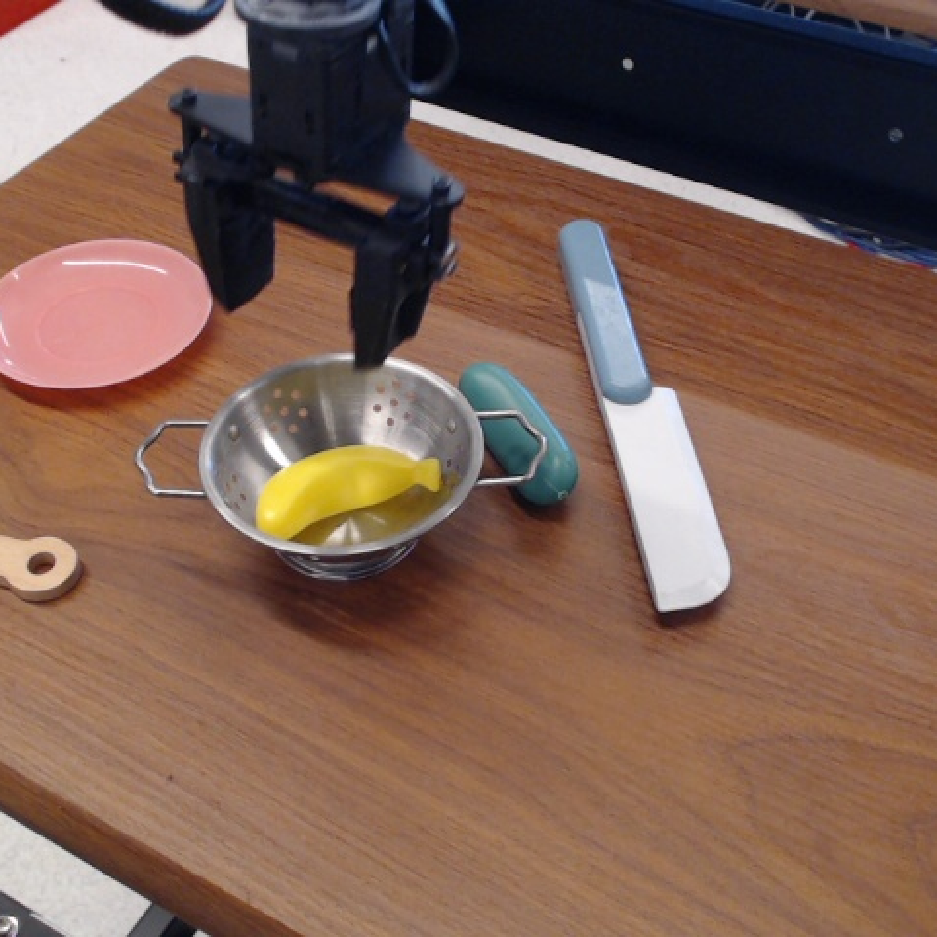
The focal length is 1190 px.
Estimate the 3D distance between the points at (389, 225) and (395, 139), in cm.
2.9
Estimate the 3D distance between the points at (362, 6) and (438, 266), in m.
0.074
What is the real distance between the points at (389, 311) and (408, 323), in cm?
3.1
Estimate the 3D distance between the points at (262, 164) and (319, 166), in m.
0.047
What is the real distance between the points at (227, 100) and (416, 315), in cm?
8.8
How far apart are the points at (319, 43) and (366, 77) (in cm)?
2.5
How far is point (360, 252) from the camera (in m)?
0.349
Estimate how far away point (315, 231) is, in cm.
36.7
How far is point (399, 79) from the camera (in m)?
0.355
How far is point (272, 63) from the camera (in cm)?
32.8
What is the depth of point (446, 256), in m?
0.348
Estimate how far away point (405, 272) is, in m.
0.352
